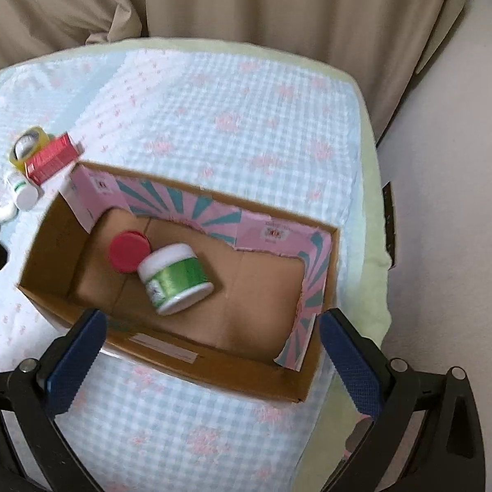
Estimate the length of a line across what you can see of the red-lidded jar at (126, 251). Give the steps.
True size ~ 5.3 cm
Opposite edges: (113, 268), (141, 234)
Apparent size = sqrt((141 - 113)**2 + (268 - 234)**2) = 44 px
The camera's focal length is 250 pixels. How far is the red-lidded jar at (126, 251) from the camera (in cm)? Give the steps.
Distance from the camera = focal length * true size / apparent size = 250 * 5.3 / 44 = 30.1 cm
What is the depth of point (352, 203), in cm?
33.9
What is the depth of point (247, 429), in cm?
24.3
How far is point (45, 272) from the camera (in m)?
0.260
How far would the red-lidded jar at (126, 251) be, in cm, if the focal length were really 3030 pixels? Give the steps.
Distance from the camera = focal length * true size / apparent size = 3030 * 5.3 / 44 = 365.0 cm
